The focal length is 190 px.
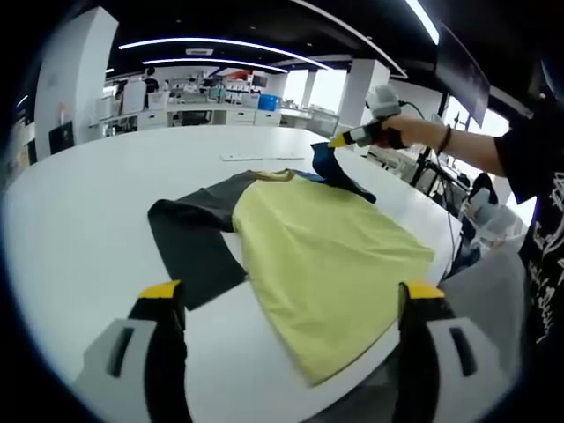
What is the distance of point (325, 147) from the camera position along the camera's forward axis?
0.418 meters

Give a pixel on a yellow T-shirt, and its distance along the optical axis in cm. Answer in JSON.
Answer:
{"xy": [322, 251], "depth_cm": 27.9}

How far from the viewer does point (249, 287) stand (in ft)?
0.673

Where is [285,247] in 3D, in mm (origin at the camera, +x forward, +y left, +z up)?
(272, 6, -60)

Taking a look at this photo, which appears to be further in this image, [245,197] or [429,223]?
[429,223]

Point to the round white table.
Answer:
(79, 220)

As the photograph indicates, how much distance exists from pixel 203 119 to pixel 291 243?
328.0 centimetres

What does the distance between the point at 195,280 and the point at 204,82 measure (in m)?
6.588

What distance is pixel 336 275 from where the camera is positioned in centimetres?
24.4

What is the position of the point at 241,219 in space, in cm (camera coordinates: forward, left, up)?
(30.0, 7.9, -2.2)

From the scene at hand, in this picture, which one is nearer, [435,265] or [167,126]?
[435,265]

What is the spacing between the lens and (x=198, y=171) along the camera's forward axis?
43.0 cm

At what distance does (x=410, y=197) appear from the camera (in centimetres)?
58.8

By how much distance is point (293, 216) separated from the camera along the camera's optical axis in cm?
34.1

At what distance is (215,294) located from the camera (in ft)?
0.605

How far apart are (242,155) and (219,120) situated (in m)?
2.244

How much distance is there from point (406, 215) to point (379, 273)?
0.291 metres

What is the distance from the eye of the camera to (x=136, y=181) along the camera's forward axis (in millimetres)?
331
